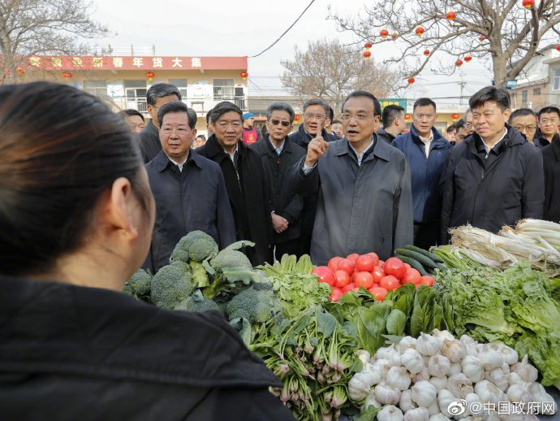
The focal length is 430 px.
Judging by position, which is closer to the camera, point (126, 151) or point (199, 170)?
point (126, 151)

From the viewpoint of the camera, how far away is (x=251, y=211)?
4.54m

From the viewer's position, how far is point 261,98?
2045 inches

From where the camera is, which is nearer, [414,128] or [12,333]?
[12,333]

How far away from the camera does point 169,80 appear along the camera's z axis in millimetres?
33438

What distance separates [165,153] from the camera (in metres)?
3.76

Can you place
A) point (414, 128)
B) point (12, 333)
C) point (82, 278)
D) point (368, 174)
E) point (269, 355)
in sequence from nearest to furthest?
point (12, 333) < point (82, 278) < point (269, 355) < point (368, 174) < point (414, 128)

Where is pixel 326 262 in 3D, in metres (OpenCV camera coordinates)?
(0.41, 0.46, 3.78)

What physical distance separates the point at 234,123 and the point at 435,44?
8.90 m

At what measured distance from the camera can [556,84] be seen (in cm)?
4044

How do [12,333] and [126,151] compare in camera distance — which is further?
[126,151]

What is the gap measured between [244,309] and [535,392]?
4.80 ft

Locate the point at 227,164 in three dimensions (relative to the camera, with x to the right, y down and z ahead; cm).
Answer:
(-56, -49, 458)

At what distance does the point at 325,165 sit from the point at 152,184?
59.2 inches

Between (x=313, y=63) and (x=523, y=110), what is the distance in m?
28.2

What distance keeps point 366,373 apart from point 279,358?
0.43 m

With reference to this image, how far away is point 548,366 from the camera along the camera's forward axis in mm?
2176

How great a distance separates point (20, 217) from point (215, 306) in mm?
1415

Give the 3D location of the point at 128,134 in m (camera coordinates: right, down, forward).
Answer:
(-0.30, -0.15, 0.85)

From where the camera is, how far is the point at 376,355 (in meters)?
2.24

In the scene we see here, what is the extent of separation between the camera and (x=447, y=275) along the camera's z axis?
2660mm

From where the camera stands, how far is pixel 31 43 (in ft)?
49.8

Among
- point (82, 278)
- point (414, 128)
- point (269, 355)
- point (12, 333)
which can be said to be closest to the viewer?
point (12, 333)
